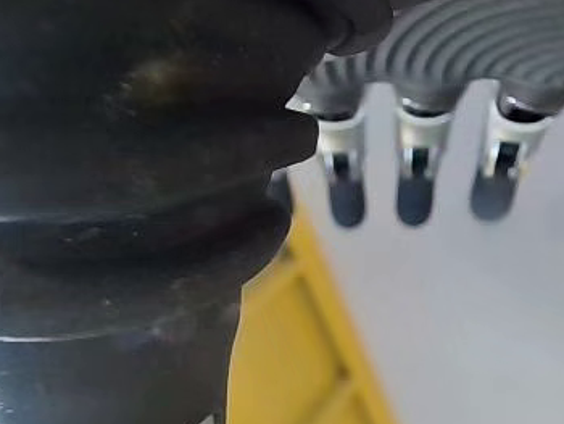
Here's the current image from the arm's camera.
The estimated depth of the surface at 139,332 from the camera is 6.7 centimeters.
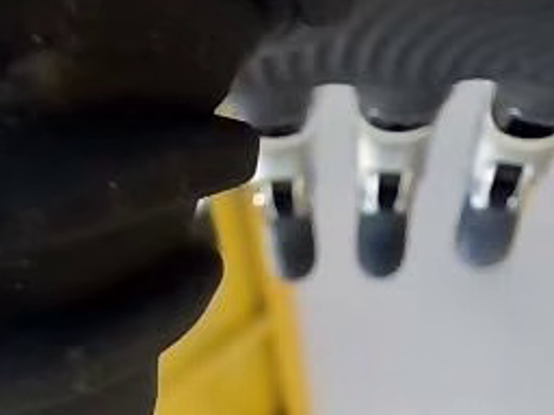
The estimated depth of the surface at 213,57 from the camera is 6.9 centimeters.
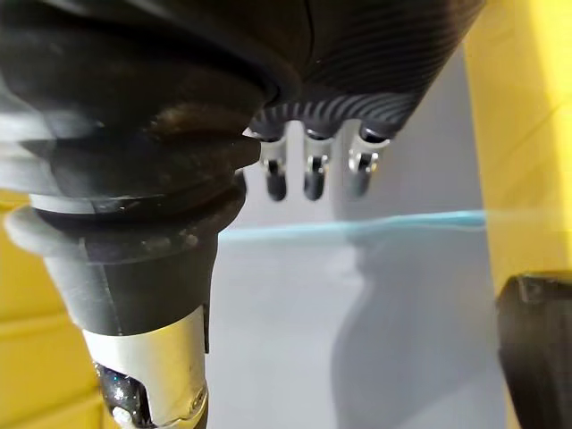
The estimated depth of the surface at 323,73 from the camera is 8.2 centimeters.
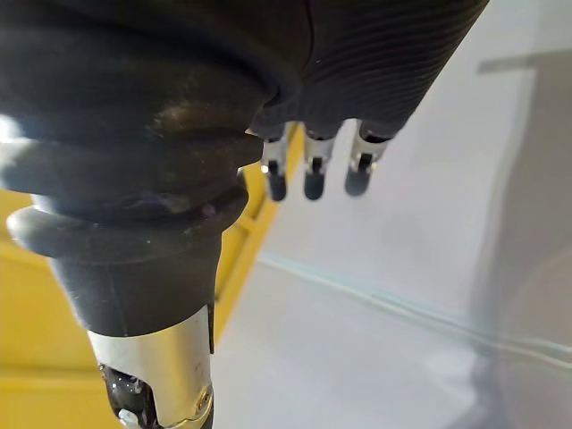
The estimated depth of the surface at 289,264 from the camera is 93.5 centimeters.
